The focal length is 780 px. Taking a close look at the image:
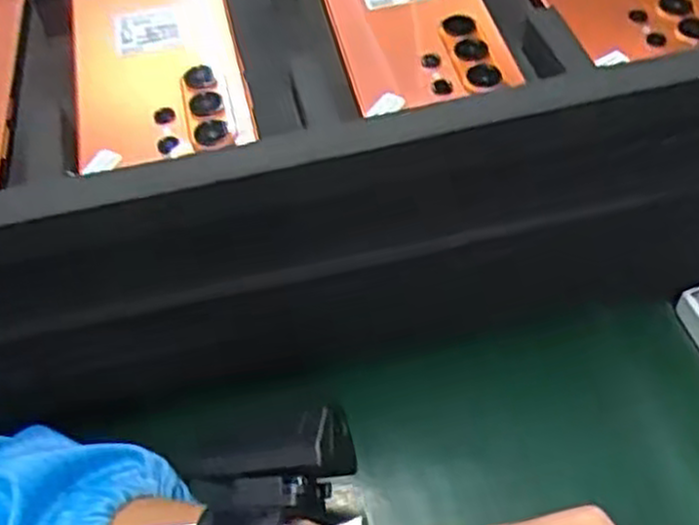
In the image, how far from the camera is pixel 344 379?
42.4 centimetres

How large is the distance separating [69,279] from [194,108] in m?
0.094

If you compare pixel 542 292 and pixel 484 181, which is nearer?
pixel 484 181

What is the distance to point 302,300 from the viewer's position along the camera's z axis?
0.372 meters

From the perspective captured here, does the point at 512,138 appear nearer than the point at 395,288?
Yes

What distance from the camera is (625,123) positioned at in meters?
0.343

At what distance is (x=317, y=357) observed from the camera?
1.344 ft

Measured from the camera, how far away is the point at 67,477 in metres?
0.339

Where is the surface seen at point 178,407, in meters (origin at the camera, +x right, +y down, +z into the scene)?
(-0.089, 0.077, 0.411)

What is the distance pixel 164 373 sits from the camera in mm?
392

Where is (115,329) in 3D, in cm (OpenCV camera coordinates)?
(-10.7, 3.2, 36.3)

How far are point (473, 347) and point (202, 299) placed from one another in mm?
156

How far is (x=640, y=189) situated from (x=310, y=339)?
17.7cm

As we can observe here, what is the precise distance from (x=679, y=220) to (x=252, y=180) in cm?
21.4

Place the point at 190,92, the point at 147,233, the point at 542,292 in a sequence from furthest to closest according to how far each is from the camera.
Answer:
the point at 542,292
the point at 190,92
the point at 147,233

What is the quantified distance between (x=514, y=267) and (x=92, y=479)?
0.731 ft

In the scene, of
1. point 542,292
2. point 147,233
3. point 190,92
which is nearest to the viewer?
point 147,233

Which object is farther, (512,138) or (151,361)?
(151,361)

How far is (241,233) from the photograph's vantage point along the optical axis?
1.119 feet

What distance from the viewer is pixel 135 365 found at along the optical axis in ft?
1.259

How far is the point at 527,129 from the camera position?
33.2 centimetres

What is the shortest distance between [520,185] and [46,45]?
25.5 cm

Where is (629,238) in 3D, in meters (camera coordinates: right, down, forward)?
(0.142, -0.012, 0.390)
